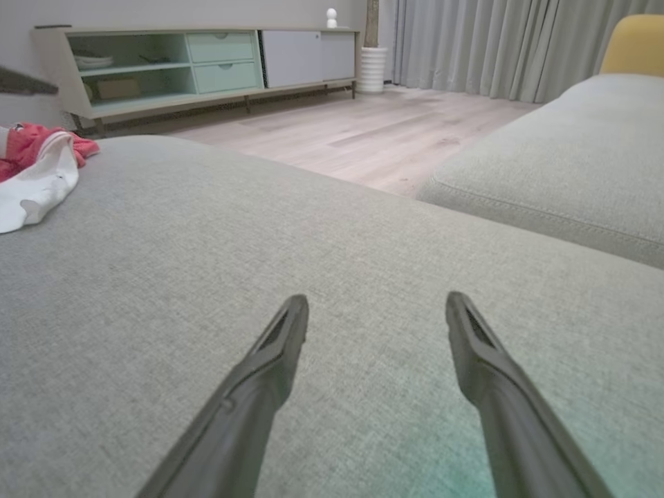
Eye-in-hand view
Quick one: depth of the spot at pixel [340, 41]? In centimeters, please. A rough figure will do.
Approx. 268 cm.

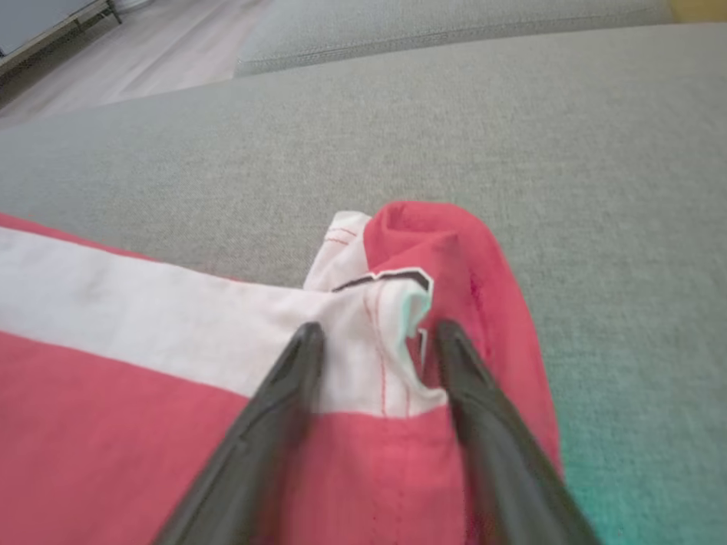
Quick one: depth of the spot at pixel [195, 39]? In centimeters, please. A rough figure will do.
Approx. 189 cm.

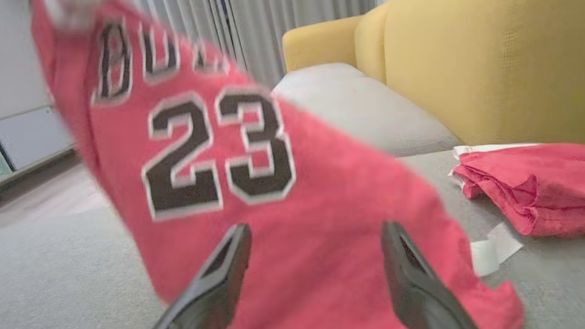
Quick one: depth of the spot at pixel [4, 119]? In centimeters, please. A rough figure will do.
Approx. 214 cm.

